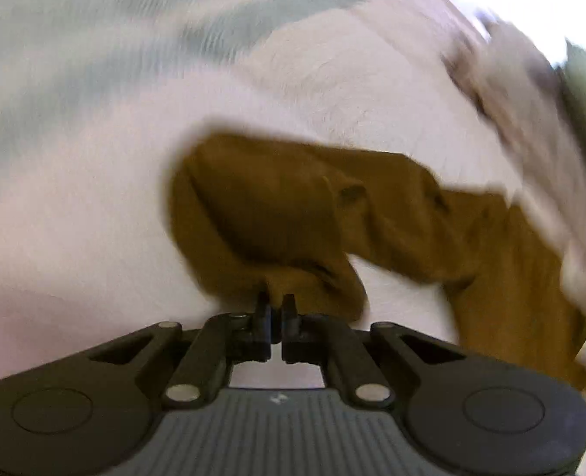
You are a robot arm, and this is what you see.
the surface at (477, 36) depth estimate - 77.8 cm.
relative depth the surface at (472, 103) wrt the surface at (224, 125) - 25.6 cm.
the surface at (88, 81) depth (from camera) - 18.0 cm.
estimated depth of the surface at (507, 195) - 40.9 cm.
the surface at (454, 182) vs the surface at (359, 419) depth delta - 28.9 cm.
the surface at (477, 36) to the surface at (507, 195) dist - 74.8 cm.
